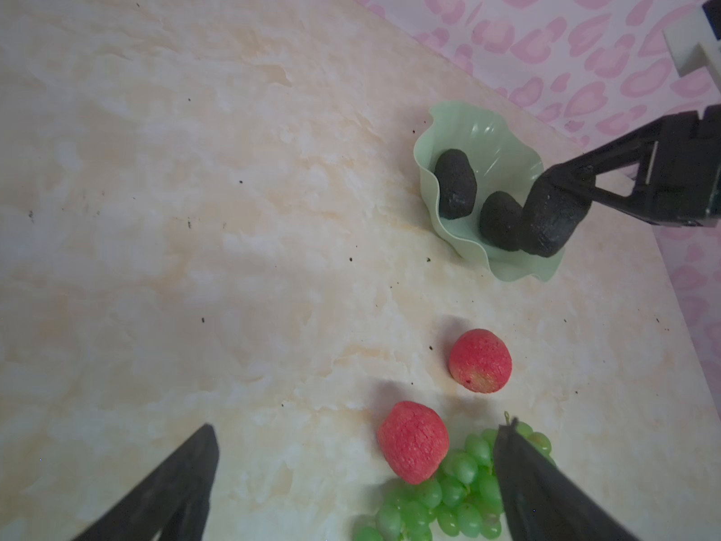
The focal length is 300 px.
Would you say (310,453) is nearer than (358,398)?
Yes

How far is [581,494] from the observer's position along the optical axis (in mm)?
67

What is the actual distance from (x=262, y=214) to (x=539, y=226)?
26.4 cm

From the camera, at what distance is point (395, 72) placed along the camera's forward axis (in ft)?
1.478

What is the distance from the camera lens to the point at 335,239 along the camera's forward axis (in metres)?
0.306

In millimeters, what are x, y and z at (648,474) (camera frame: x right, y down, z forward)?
(378, 251, 407)

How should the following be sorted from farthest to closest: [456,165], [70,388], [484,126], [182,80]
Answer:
1. [484,126]
2. [456,165]
3. [182,80]
4. [70,388]

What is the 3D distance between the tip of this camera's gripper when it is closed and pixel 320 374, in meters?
0.168

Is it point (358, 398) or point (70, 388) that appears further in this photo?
point (358, 398)

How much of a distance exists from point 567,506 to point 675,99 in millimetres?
872

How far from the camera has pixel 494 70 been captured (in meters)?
0.583

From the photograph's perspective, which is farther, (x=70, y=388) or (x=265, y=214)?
(x=265, y=214)

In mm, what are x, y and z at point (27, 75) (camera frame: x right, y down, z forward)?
(-258, -142, 229)

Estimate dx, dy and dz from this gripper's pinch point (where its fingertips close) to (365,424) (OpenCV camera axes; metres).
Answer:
(0.006, 0.072, 0.165)

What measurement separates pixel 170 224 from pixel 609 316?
2.011 ft

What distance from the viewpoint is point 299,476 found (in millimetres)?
224

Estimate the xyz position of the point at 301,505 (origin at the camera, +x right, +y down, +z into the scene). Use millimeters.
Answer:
(-43, 159, 219)

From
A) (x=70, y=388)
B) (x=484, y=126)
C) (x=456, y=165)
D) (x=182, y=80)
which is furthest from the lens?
(x=484, y=126)

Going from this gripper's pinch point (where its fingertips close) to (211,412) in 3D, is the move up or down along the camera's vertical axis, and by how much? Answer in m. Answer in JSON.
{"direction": "down", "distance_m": 0.043}

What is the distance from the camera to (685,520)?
410 mm

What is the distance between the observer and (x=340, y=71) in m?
0.395

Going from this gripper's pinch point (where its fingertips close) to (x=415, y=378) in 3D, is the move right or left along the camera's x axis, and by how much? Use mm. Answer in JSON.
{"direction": "right", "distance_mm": 56}

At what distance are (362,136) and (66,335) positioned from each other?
0.328 m

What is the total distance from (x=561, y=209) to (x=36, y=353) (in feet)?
1.344

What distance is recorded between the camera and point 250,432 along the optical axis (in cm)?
21.9

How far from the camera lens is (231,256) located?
0.254 metres

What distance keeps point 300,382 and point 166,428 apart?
9.3 centimetres
